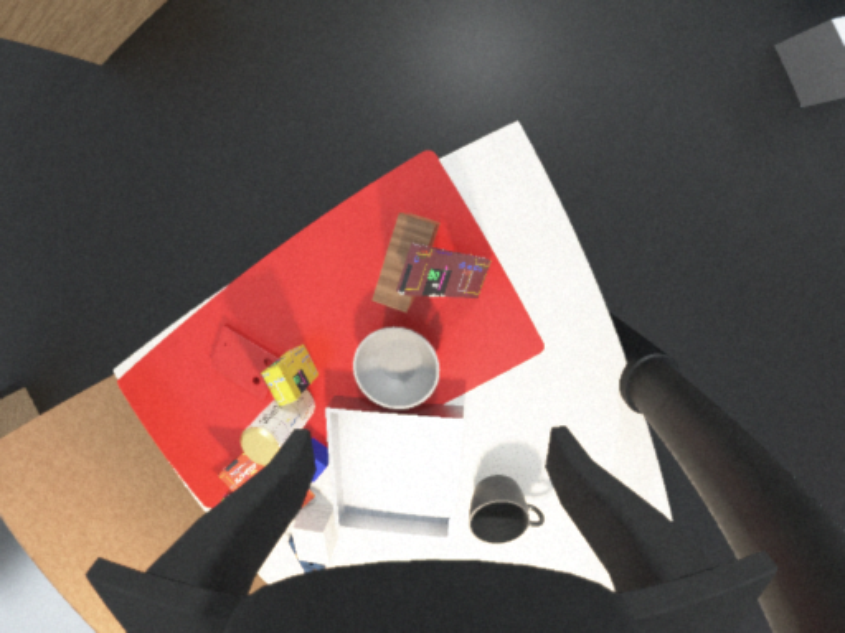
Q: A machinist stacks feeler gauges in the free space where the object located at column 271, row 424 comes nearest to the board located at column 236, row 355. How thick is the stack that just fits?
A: ~1.9 cm.
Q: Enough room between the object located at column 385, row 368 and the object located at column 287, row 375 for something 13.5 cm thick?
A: No.
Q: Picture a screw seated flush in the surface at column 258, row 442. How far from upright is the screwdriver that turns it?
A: ~1°.
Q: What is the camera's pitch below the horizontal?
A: ~75°.
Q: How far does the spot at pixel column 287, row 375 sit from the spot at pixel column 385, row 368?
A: ~12.9 cm.
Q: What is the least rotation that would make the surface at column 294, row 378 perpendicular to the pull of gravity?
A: ~89°.
